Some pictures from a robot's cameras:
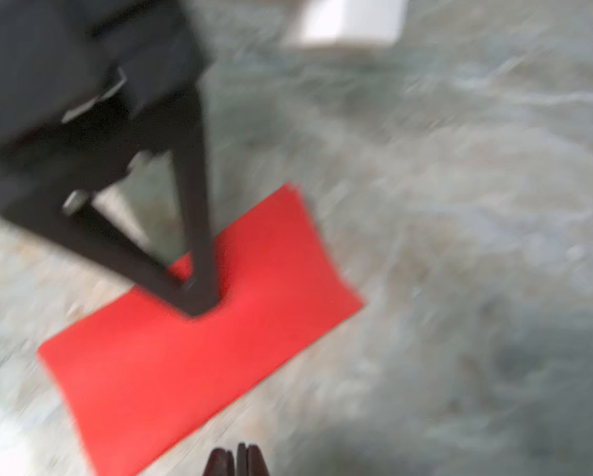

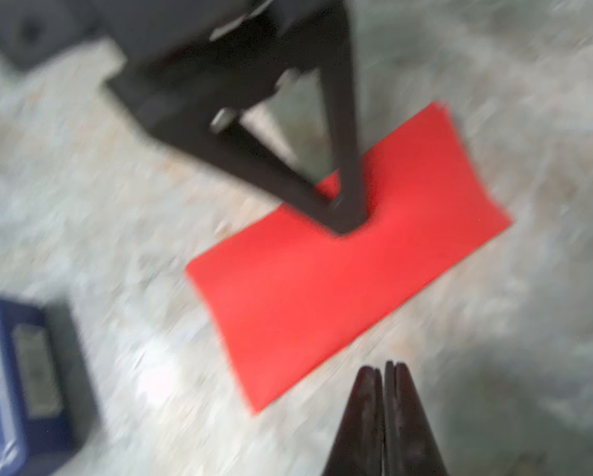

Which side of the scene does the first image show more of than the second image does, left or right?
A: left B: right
B: right
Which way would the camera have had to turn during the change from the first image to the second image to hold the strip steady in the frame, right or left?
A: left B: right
B: right
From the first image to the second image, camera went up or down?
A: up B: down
B: down
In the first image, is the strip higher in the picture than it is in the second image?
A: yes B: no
B: no
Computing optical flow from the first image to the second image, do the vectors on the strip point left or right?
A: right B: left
A: right
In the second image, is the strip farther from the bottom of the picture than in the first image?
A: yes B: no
A: yes
